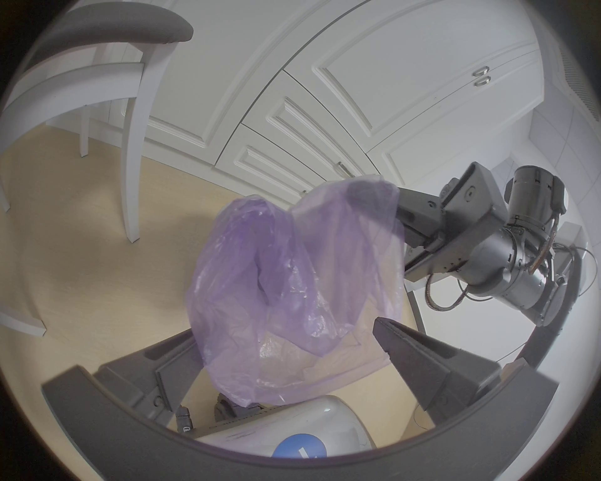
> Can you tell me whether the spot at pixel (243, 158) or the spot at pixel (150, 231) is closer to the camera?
The spot at pixel (150, 231) is nearer the lens.
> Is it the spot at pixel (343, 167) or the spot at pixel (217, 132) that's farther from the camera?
That would be the spot at pixel (343, 167).
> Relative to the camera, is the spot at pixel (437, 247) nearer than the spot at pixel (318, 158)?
Yes.
